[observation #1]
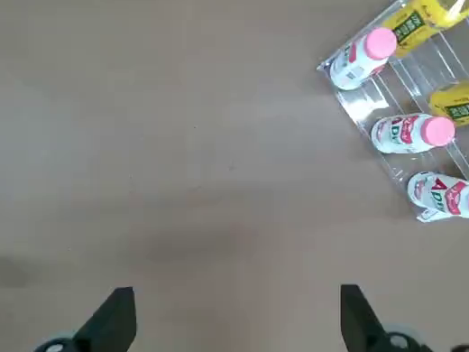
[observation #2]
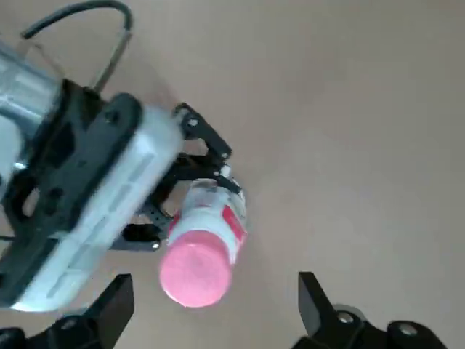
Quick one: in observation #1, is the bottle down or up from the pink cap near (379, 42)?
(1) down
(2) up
(1)
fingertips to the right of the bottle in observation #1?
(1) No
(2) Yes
(1)
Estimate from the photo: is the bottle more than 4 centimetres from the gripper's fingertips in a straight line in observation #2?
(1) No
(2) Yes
(1)
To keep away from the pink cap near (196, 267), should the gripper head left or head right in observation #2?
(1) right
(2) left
(1)
